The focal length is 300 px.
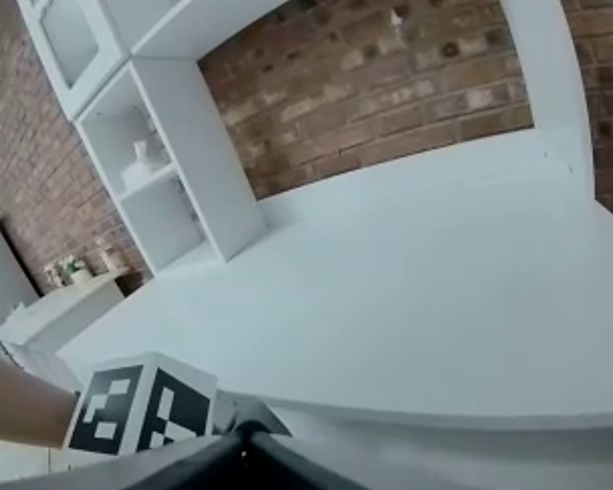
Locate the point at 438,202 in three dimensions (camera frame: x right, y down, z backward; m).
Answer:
(0.263, -0.086, -0.604)

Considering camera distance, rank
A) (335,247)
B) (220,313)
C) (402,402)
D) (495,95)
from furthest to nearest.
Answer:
(495,95) → (335,247) → (220,313) → (402,402)

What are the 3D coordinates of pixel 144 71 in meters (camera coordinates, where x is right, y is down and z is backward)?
(-0.339, -0.397, -0.570)

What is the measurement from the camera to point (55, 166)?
1249mm

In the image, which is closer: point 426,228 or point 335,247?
point 426,228

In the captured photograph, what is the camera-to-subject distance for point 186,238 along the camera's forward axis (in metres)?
0.949

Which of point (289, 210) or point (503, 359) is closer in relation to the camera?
point (503, 359)

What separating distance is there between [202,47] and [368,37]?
406 millimetres

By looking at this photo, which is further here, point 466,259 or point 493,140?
point 493,140

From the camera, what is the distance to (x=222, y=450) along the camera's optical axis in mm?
85

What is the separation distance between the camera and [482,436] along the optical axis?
27.7cm

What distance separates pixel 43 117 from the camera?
44.69 inches

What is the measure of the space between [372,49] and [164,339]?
0.782 m

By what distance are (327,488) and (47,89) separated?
5.790ft

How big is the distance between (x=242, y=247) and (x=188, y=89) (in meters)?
0.425

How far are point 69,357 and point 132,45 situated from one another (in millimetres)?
716

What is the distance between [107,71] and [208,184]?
355 mm

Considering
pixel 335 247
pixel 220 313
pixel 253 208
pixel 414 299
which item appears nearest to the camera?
pixel 414 299

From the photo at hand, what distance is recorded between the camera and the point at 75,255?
1512 millimetres

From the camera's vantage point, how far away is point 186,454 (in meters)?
0.076

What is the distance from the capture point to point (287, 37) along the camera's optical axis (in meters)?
0.730

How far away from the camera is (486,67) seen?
2.052 ft

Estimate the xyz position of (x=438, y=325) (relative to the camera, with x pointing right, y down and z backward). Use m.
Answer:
(0.133, 0.077, -0.294)
